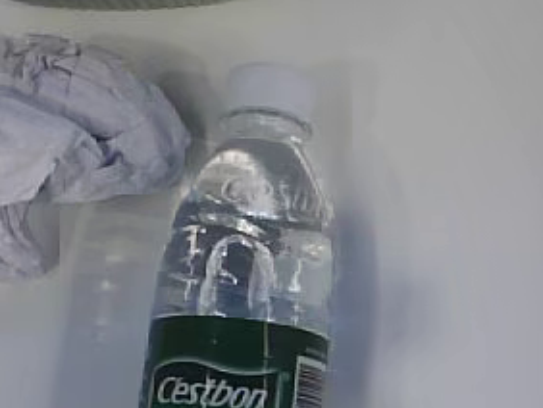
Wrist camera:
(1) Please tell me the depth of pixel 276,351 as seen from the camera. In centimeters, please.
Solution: Maybe 28.8 cm.
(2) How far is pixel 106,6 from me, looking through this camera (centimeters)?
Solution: 38.2 cm from the camera.
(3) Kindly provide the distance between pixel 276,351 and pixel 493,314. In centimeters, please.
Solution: Straight line: 9.7 cm.
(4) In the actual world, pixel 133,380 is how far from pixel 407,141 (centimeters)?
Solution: approx 13.7 cm
